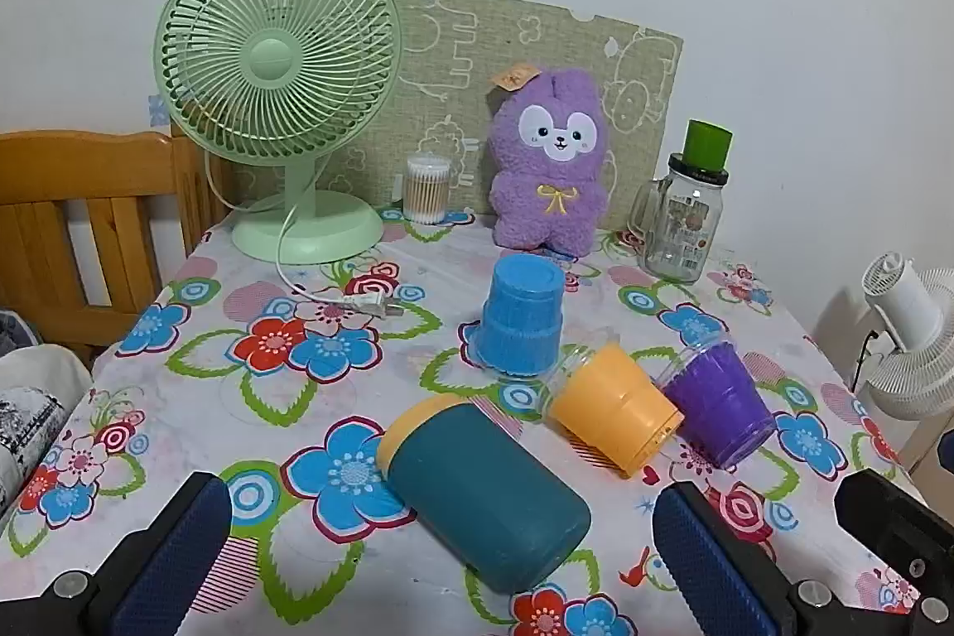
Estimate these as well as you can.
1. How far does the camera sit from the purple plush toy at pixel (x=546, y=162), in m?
About 0.531m
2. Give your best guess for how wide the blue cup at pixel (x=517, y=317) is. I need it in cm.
About 5.9cm
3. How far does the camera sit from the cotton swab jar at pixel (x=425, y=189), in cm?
About 59.5cm
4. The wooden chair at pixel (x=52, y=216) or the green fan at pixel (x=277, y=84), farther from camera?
The wooden chair
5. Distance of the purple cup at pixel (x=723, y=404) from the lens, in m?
About 0.309m
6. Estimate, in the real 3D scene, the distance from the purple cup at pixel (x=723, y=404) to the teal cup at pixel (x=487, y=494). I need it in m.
About 0.188m
